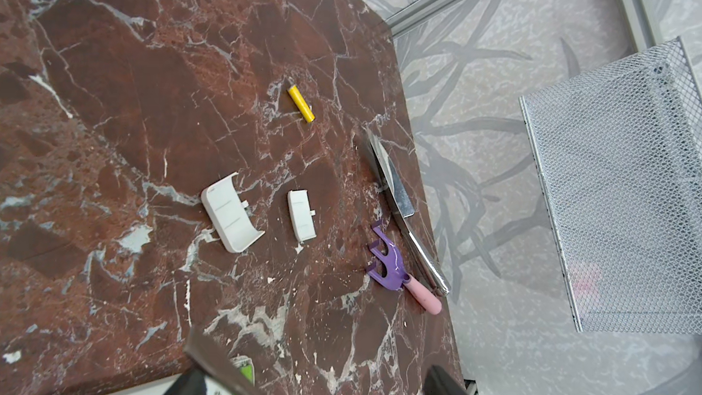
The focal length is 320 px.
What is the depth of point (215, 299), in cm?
24.5
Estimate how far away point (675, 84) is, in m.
0.424
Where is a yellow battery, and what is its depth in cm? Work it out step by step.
Location: (293, 91)
Opposite edges: (291, 87), (311, 121)
Span in the image = sqrt((311 - 291)**2 + (121 - 87)**2) = 39 px
Actual span ~ 4.3 cm
Distance from the camera = focal length * actual span / span in the image = 320 * 4.3 / 39 = 35.3 cm
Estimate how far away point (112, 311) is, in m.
0.189
